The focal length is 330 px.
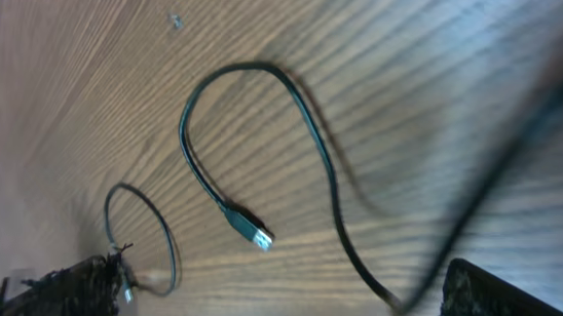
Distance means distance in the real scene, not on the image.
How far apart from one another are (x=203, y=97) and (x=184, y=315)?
252 mm

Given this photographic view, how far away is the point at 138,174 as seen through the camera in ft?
1.08

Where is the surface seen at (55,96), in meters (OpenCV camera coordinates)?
(-0.259, -0.070, 0.381)

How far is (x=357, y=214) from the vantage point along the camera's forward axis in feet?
0.65

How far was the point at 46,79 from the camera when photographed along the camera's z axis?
38.2 cm

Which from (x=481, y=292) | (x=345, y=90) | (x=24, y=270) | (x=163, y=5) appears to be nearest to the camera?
(x=481, y=292)

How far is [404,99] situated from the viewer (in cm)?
16.1

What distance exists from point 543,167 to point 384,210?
0.08 meters

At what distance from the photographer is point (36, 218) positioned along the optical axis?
0.57 metres

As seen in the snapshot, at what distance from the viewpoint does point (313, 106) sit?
19.1 cm

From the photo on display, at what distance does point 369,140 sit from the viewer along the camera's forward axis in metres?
0.18

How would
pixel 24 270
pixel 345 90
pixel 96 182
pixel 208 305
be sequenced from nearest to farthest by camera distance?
pixel 345 90
pixel 208 305
pixel 96 182
pixel 24 270

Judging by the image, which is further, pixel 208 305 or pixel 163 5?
pixel 208 305

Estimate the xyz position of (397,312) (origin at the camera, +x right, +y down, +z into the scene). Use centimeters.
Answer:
(7.1, 9.4, 20.3)

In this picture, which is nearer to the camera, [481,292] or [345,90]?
[481,292]

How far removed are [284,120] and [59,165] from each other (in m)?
0.38

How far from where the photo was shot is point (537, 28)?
0.409 feet

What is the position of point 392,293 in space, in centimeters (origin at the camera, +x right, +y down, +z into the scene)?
(6.7, 8.2, 20.0)

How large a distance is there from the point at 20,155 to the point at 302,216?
0.52 meters

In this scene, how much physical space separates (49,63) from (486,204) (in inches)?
16.94

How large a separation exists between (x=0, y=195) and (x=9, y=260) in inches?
9.58

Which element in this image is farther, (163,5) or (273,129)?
(163,5)

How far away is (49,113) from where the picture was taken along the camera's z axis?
40.4cm
